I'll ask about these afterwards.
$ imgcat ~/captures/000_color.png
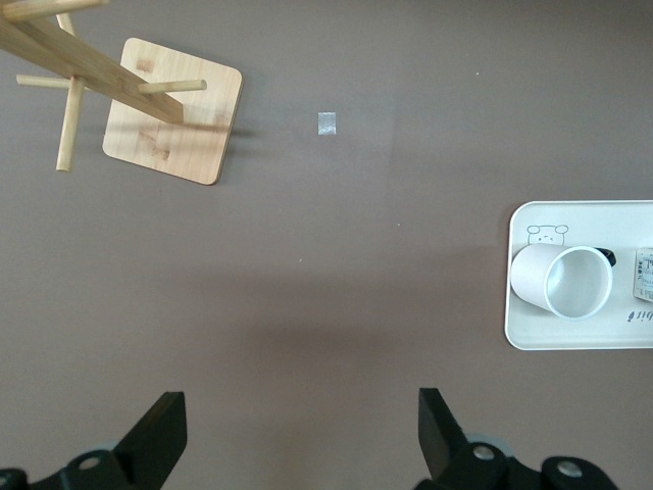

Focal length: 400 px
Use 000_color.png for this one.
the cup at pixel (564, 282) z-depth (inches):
22
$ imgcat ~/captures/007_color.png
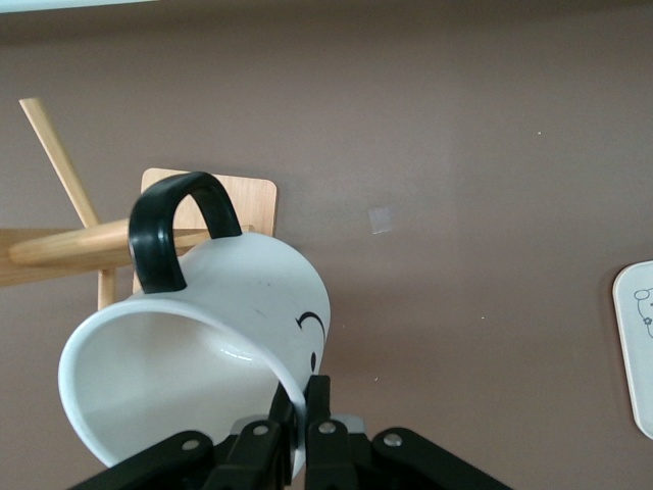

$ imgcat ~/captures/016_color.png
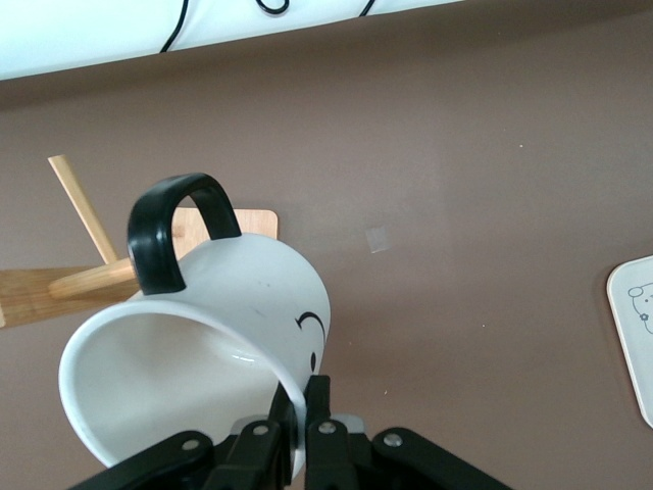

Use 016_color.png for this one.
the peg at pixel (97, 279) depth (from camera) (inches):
8
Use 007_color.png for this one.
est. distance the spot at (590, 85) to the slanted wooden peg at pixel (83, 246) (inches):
21
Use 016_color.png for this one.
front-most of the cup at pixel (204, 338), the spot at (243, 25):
cup at pixel (204, 338)
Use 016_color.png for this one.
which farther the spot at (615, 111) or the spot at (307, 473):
spot at (615, 111)
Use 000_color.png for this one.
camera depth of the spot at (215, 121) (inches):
21
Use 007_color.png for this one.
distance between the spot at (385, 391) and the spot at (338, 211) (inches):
9
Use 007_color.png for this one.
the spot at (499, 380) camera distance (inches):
19
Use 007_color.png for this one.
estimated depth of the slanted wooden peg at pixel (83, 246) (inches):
7
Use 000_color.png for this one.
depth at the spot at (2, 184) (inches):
22
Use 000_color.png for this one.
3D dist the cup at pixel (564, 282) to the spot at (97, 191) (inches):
27
